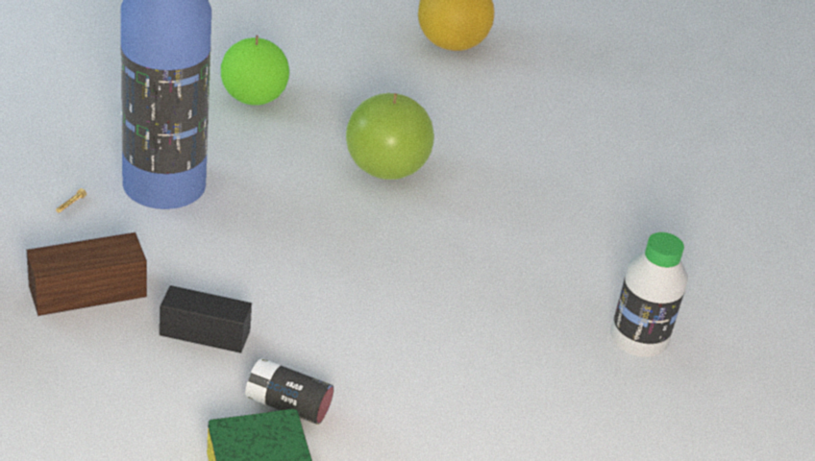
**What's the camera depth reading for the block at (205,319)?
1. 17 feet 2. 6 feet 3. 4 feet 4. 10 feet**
3

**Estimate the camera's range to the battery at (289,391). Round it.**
4 feet

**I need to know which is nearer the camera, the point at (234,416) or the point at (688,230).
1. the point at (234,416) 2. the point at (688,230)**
1

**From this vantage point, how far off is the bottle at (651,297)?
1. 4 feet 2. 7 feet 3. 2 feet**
1

